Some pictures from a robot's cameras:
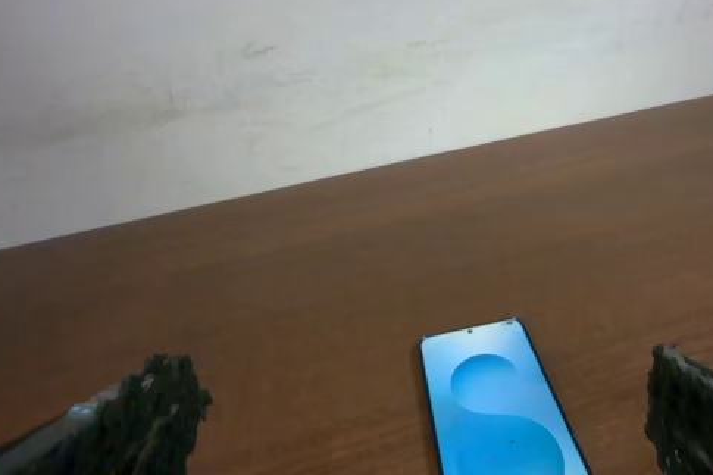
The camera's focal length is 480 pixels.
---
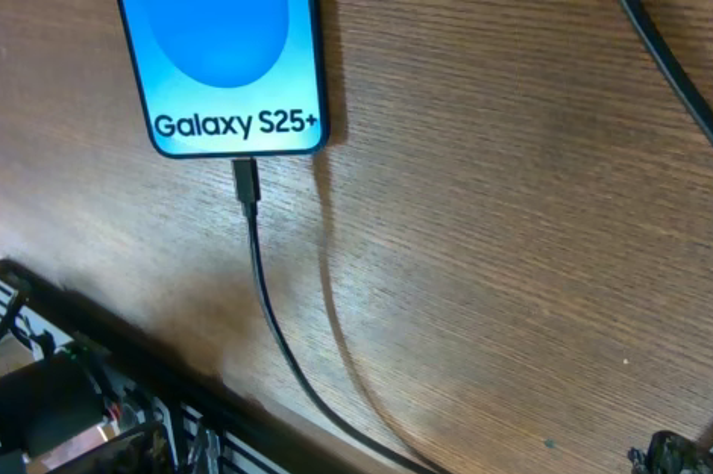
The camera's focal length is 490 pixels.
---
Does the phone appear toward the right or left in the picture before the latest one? Right
